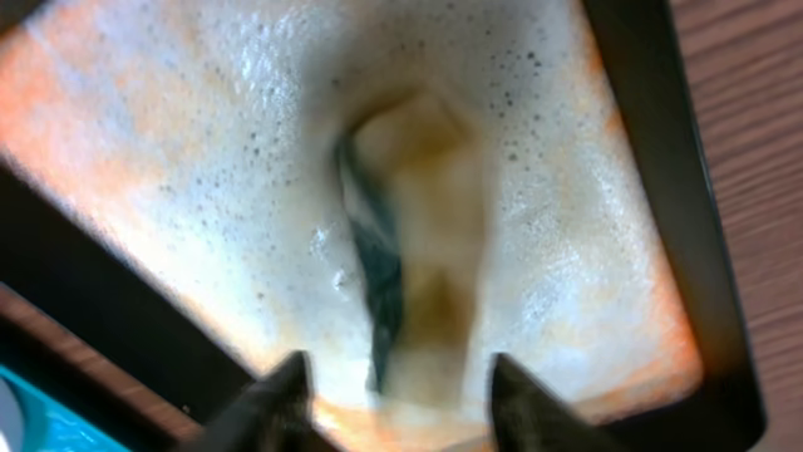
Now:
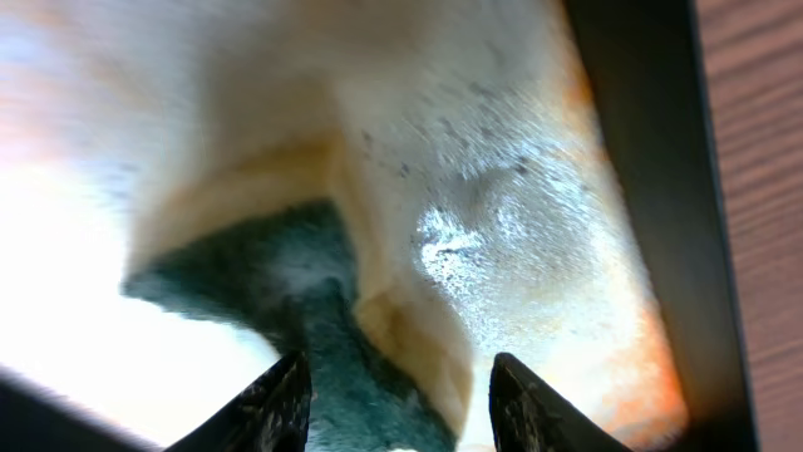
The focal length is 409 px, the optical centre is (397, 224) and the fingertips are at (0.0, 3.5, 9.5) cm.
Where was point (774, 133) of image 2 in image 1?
[767, 99]
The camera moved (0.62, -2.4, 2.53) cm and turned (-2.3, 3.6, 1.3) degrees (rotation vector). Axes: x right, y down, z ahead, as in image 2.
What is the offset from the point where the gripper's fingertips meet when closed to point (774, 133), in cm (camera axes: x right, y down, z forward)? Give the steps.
Same point in image 1: (767, 99)
Lens distortion: small
Without the rotation = (767, 99) rotated by (2.3, -3.6, -1.3) degrees = (724, 80)
Disparity in y = 80 - 133 = -53 px
Pixels from centre = 80 - 224 = -144 px
Depth = (focal length × move down - pixels from centre × move ahead) / disparity = (409 × (-2.4) - (-144) × 2.53) / (-53) = (-981.6 - (-364.32)) / (-53) = -617.28 / (-53) = 11.6 cm
Right of the camera = (x - centre x) × depth / focal length = (774 - 397) × 11.6 / 409 = 10.7 cm
Down from the camera = (y - centre y) × depth / focal length = (133 - 224) × 11.6 / 409 = -2.6 cm
Offset = (right, down, depth) - fingertips = (10.7, -2.6, 11.6) - (0.0, 3.5, 9.5) = (10.7, -6.1, 2.1) cm
Between the fingers? no
